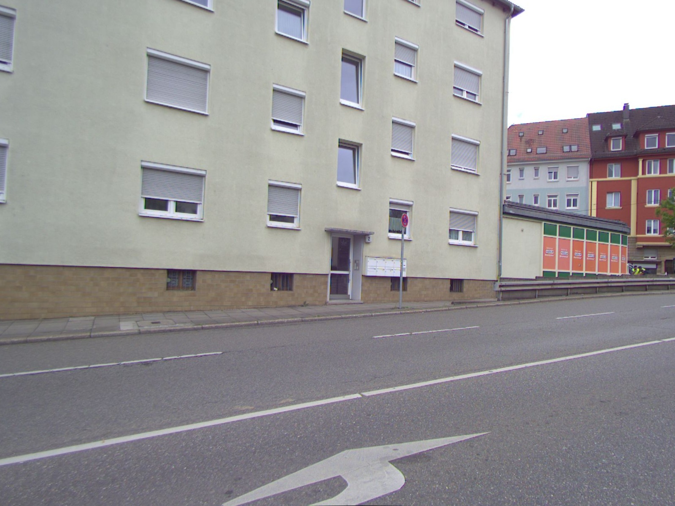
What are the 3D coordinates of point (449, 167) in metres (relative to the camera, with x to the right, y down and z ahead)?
(4.49, -3.31, 16.51)

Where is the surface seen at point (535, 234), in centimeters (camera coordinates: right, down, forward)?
(939, -84, 1917)

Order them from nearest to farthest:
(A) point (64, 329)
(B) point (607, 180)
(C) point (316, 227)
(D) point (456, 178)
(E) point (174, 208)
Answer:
(A) point (64, 329)
(E) point (174, 208)
(C) point (316, 227)
(D) point (456, 178)
(B) point (607, 180)

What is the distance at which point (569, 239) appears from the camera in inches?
803

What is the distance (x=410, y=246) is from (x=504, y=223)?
547 cm

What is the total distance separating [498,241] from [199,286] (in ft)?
41.0

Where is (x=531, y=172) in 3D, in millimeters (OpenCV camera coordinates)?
(24813, -9878, 51854)

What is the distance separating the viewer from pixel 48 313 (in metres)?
10.3

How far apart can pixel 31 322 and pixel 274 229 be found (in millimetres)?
6288

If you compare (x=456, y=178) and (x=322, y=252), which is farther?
(x=456, y=178)

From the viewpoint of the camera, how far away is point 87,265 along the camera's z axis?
10.7 m

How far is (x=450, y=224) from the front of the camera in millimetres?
16697

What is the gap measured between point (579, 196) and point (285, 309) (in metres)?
49.1

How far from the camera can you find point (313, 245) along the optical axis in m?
13.6

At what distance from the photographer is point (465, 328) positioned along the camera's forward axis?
8859 millimetres

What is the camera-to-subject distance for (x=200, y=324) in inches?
385

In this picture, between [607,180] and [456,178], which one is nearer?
[456,178]

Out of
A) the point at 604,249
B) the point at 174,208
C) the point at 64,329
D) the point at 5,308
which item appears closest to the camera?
the point at 64,329

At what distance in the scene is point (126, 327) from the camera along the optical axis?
30.2 feet

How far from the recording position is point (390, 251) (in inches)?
593

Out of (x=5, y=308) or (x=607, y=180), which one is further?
(x=607, y=180)

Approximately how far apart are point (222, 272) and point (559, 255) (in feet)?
53.3

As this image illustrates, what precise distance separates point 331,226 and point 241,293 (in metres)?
3.45
